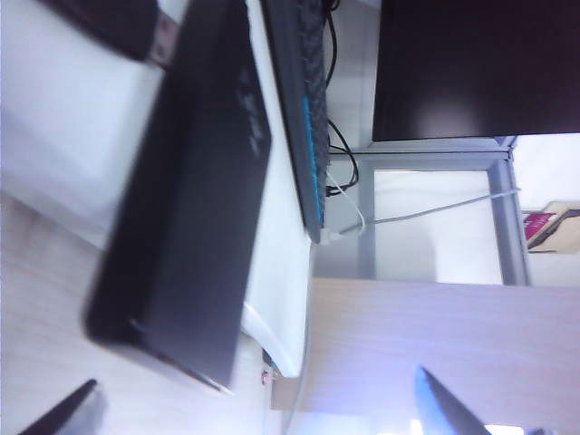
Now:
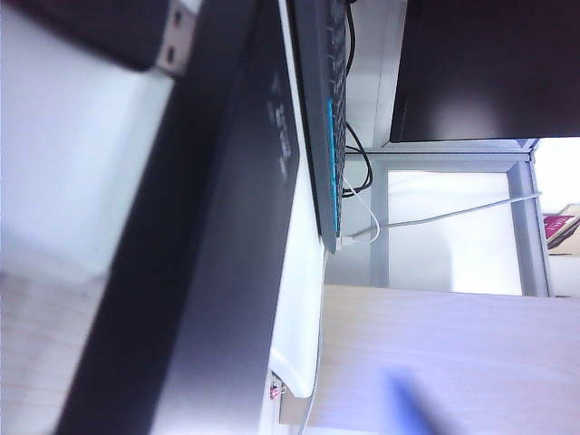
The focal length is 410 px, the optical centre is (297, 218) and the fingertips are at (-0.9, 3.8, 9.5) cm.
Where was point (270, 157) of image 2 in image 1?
[241, 136]
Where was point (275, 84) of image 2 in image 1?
[244, 76]
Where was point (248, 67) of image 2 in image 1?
[220, 59]
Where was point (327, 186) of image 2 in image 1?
[308, 177]
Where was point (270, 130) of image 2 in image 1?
[240, 113]
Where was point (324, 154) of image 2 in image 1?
[303, 147]
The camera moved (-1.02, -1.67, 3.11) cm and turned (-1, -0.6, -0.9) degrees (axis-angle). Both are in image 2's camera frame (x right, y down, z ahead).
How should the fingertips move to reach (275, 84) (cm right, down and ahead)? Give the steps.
Same point in image 1: (244, 76)
Lens distortion: small
With the camera's turn undone = (244, 76) rotated by (1, 0.6, 0.9) degrees = (250, 67)
Shift in x = 250 − 275 = -25 px
Pixels from centre = 250 − 297 = -47 px
Depth = (focal length × move right − pixels from centre × move ahead) / shift = (410 × (-1.02) − (-47) × 3.11) / (-25) = (-418.2 − (-146.17)) / (-25) = -272.03 / (-25) = 10.9 cm
Right of the camera = (x − centre x) × depth / focal length = (275 − 297) × 10.9 / 410 = -0.6 cm
Down from the camera = (y − centre y) × depth / focal length = (84 − 218) × 10.9 / 410 = -3.6 cm
From the fingertips = (right, down, depth) − fingertips = (-0.6, -3.6, 10.9) − (-0.9, 3.8, 9.5) = (0.3, -7.4, 1.4) cm
If I closed now, would that point be between the fingertips? no
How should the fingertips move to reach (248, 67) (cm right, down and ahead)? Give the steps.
Same point in image 1: (220, 59)
Lens distortion: small
With the camera's turn undone = (220, 59) rotated by (1, 0.6, 0.9) degrees = (226, 50)
Shift in x = 226 − 248 = -22 px
Pixels from centre = 226 − 297 = -71 px
Depth = (focal length × move right − pixels from centre × move ahead) / shift = (410 × (-1.02) − (-71) × 3.11) / (-22) = (-418.2 − (-220.81)) / (-22) = -197.39 / (-22) = 9.0 cm
Right of the camera = (x − centre x) × depth / focal length = (248 − 297) × 9.0 / 410 = -1.1 cm
Down from the camera = (y − centre y) × depth / focal length = (67 − 218) × 9.0 / 410 = -3.3 cm
From the fingertips = (right, down, depth) − fingertips = (-1.1, -3.3, 9.0) − (-0.9, 3.8, 9.5) = (-0.2, -7.1, -0.5) cm
If I closed now, would that point be between the fingertips? no
